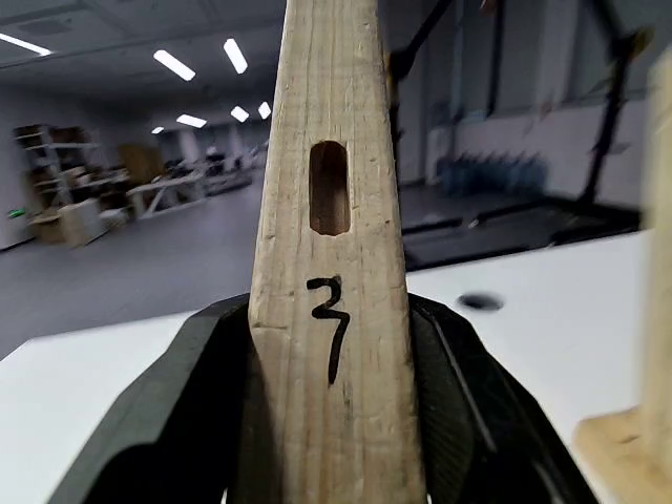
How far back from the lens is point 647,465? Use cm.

It's roughly 19.4 cm from the lens.

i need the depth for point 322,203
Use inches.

I'd estimate 3.7 in.

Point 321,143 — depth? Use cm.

I'd say 9.7 cm.

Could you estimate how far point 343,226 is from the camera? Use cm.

It's 9.0 cm away.

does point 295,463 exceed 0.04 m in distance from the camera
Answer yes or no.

yes

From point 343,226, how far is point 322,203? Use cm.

About 1.1 cm, straight-line.

